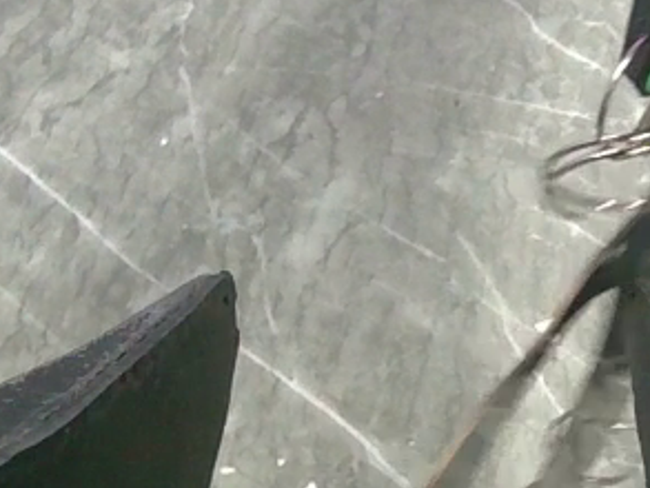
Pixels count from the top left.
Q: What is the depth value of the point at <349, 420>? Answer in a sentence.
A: The point at <349, 420> appears at a camera distance of 33.7cm.
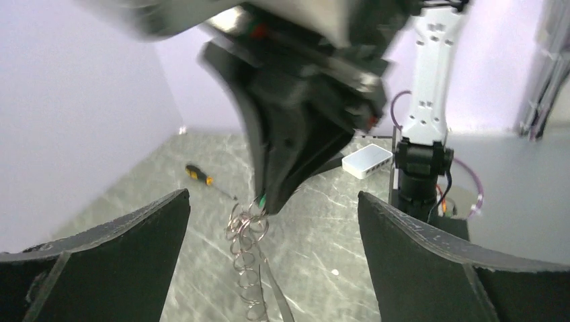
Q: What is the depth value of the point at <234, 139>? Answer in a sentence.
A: The point at <234, 139> appears at a camera distance of 88.5cm.
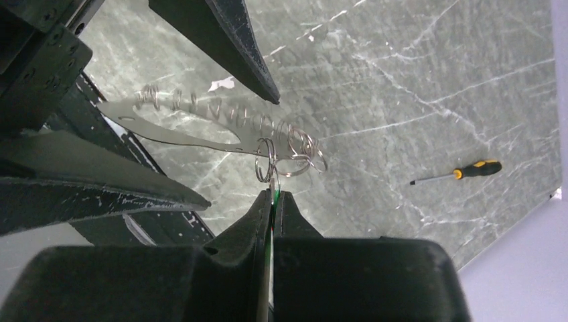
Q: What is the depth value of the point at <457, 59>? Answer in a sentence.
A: The point at <457, 59> appears at a camera distance of 47.9cm.
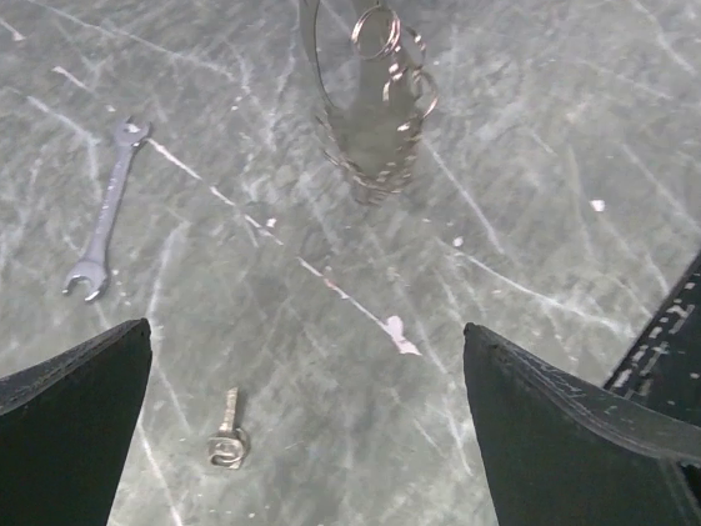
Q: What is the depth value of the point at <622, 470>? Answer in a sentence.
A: The point at <622, 470> appears at a camera distance of 7.0cm.
